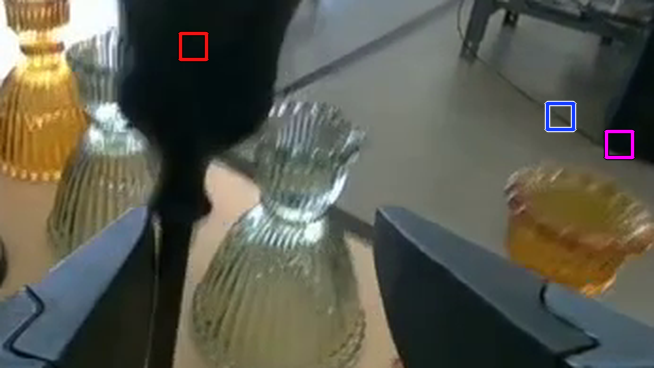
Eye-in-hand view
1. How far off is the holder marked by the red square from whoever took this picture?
~0.08 m.
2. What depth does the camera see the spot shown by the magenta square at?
~2.39 m.
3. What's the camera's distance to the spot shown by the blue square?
~2.57 m.
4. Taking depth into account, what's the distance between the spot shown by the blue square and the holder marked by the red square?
~2.66 m.
